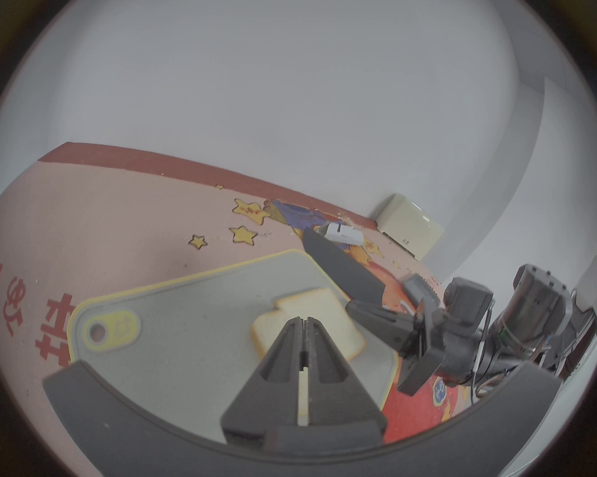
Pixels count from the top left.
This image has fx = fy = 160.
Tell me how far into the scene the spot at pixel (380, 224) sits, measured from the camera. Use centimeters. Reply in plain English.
In this image, the depth of the spot at pixel (380, 224) is roughly 57.0 cm.
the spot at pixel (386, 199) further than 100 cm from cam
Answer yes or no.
No
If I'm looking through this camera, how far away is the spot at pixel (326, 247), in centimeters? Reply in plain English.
The camera is separated from the spot at pixel (326, 247) by 28.0 cm.
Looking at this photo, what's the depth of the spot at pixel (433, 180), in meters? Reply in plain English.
The distance from the camera to the spot at pixel (433, 180) is 0.596 m.
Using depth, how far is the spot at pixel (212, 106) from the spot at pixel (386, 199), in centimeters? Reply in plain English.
The distance separating the spot at pixel (212, 106) and the spot at pixel (386, 199) is roughly 63.4 cm.
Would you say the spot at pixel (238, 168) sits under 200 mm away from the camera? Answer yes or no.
No
